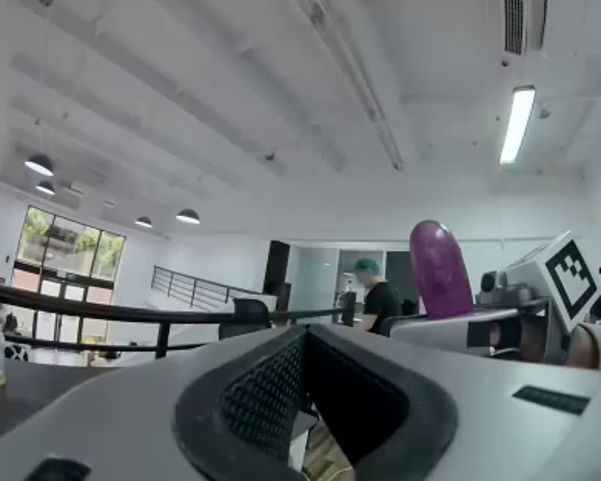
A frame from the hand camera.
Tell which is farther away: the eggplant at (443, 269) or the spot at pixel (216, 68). The spot at pixel (216, 68)
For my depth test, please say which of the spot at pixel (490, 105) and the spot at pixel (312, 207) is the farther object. The spot at pixel (312, 207)
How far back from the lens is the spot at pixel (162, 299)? 5.35 meters
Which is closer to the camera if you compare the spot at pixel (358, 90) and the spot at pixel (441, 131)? The spot at pixel (358, 90)
